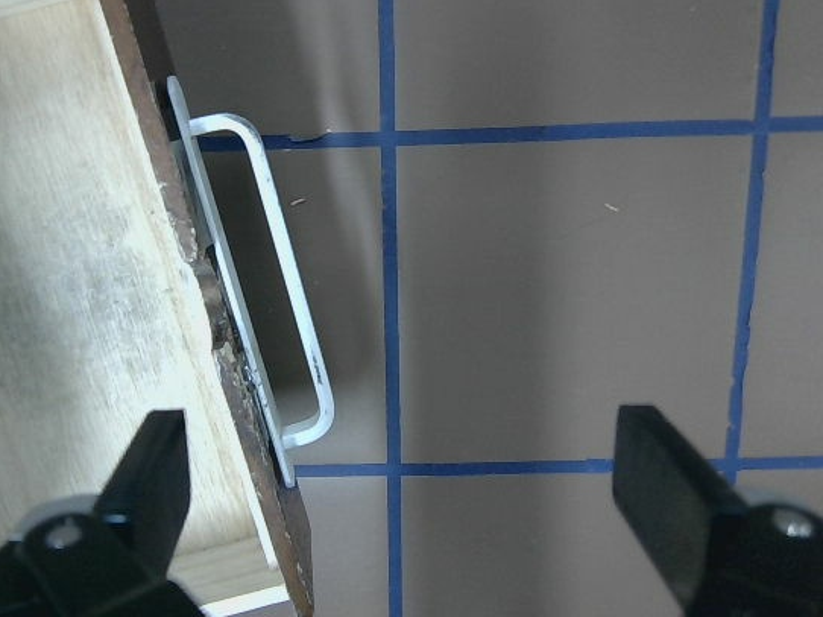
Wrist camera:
Where does the drawer at (x=20, y=268) sit laterally compared with the fingertips?
(A) right: 185 millimetres (B) left: 185 millimetres
Answer: B
Along the approach vector, what's the offset from the TCP to the drawer at (x=20, y=268)?
(A) 342 millimetres (B) 202 millimetres
Answer: B
